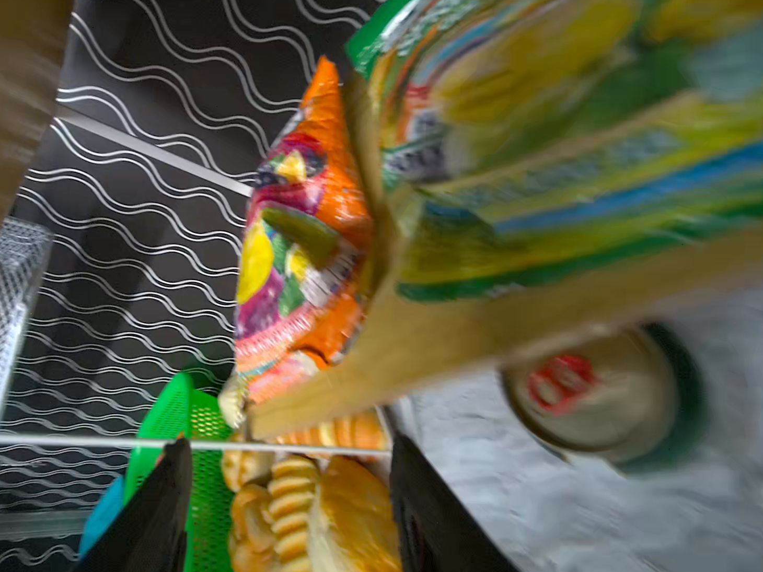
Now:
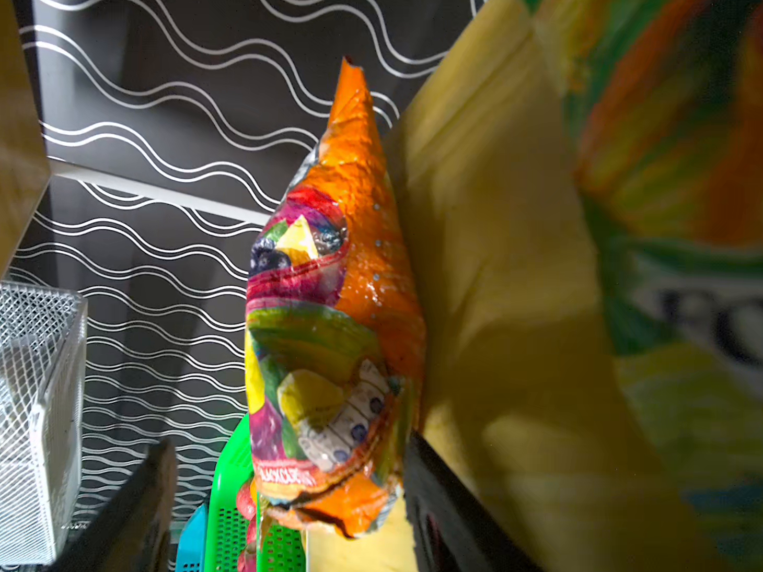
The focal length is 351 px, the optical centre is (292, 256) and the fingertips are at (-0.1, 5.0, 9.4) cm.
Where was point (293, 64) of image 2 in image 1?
[249, 70]
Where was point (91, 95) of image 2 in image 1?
[89, 64]
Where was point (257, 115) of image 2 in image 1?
[217, 102]
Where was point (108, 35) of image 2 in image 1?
[114, 21]
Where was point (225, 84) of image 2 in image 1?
[196, 75]
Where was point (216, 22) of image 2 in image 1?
[195, 29]
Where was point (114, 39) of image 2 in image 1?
[118, 25]
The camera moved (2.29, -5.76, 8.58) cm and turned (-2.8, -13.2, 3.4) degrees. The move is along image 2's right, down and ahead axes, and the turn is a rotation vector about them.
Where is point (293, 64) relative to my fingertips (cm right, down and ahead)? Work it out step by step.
Match in image 1: (249, 70)
Lens distortion: small, but non-square pixels can throw off triangulation
Depth ~ 22.5 cm
Right of the camera ~ 0.1 cm
Down from the camera ~ -11.6 cm
Offset = (right, down, depth) - fingertips = (0.1, -11.6, 22.5) - (-0.1, 5.0, 9.4) = (0.2, -16.6, 13.1) cm
Between the fingers? no
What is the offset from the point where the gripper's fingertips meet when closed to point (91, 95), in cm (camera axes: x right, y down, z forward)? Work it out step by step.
Match in image 1: (89, 64)
Lens distortion: small
Without the rotation = (89, 64) rotated by (2.8, 13.2, -3.4) degrees = (172, 71)
Disparity in x = 172 - 91 = 81 px
Pixels from centre = 172 - 292 = -120 px
Depth = (focal length * move right - pixels from centre * move ahead) / disparity = (351 * 2.29 - (-120) * 8.58) / 81 = (803.79 - (-1029.6)) / 81 = 1833.39 / 81 = 22.6 cm
Right of the camera ~ -12.9 cm
Down from the camera ~ -9.7 cm
Offset = (right, down, depth) - fingertips = (-12.9, -9.7, 22.6) - (-0.1, 5.0, 9.4) = (-12.8, -14.7, 13.2) cm
Between the fingers? no
